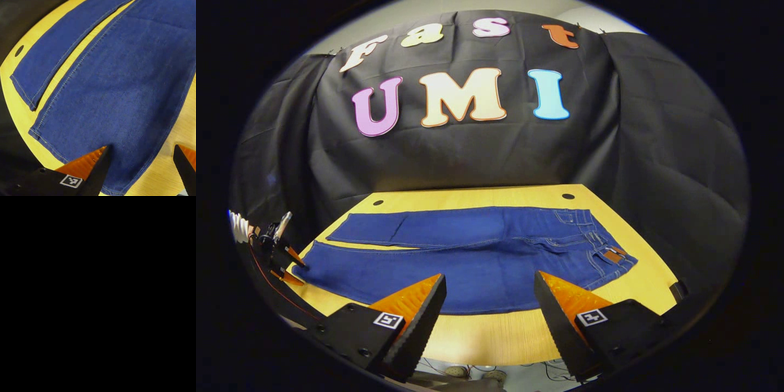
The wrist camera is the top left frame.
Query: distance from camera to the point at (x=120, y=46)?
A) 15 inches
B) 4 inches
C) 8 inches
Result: C)
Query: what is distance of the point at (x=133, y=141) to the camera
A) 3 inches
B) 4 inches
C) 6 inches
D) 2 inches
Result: C)
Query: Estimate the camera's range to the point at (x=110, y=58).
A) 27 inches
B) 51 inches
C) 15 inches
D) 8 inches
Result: D)
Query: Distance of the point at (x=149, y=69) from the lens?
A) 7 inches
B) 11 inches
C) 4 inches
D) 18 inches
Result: A)
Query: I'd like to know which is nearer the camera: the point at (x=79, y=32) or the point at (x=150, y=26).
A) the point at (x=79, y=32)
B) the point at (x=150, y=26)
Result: B)
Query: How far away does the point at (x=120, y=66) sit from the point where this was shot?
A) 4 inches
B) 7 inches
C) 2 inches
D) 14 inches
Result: B)
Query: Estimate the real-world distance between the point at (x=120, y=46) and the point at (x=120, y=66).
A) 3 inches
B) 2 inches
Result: B)
